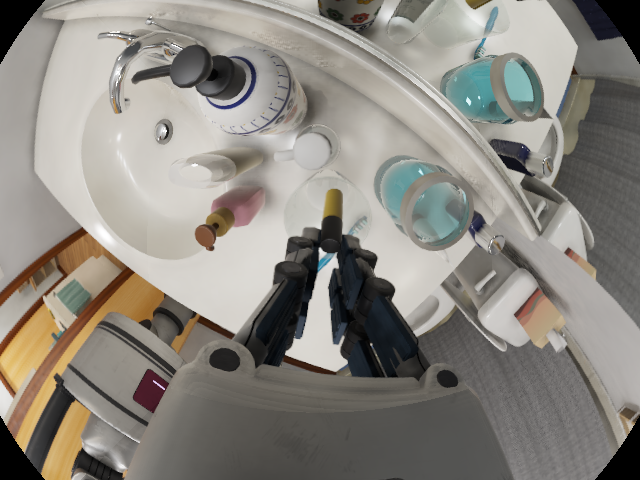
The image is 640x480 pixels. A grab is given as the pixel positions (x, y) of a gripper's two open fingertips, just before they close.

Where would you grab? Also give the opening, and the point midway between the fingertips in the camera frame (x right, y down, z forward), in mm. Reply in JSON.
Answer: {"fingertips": [[304, 177], [308, 118]], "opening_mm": 44, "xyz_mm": [-10, -65, 147]}

